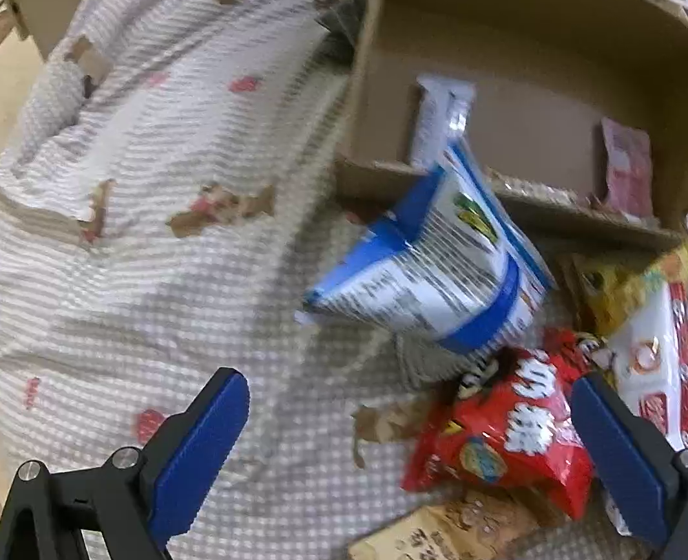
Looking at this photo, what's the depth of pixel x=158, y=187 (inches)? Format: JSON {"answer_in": 9.9}
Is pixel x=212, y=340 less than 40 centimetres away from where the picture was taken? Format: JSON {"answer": true}
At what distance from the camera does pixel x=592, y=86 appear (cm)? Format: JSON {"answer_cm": 27.0}
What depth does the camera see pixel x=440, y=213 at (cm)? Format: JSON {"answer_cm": 16.0}
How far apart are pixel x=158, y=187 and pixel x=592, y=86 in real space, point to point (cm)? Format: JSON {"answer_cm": 36.2}
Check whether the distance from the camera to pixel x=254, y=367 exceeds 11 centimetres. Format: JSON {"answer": true}
